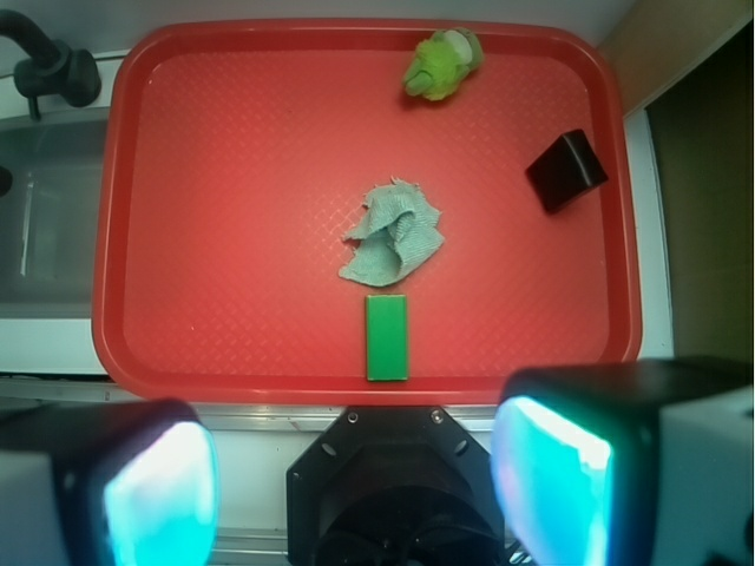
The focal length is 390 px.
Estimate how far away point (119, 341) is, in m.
0.283
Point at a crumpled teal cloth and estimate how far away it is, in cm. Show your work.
Position in the image: (394, 234)
Edges: (370, 286), (420, 188)
Size in pixels = sqrt((420 - 370)^2 + (286 - 188)^2) = 110 px
Real size: about 8.2 cm
Depth = focal length * real size / size in pixels = 390 * 8.2 / 110 = 29.1 cm
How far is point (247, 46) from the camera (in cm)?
31.1
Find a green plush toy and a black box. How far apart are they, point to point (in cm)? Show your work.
Green plush toy: at (444, 63), depth: about 28.0 cm
Black box: at (566, 171), depth: about 26.6 cm
Difference across the image: about 11.8 cm
Depth difference = 28.0 - 26.6 = 1.4 cm
Straight-line distance = sqrt(difference across the image^2 + depth difference^2) = sqrt(11.8^2 + 1.4^2) = 11.9 cm
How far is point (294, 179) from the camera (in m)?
0.303
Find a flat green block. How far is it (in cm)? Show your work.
Position in the image: (387, 337)
Edges: (387, 295), (387, 381)
Size in pixels = 381 - 295 = 86 px
Real size: about 6.1 cm
Depth = focal length * real size / size in pixels = 390 * 6.1 / 86 = 27.7 cm
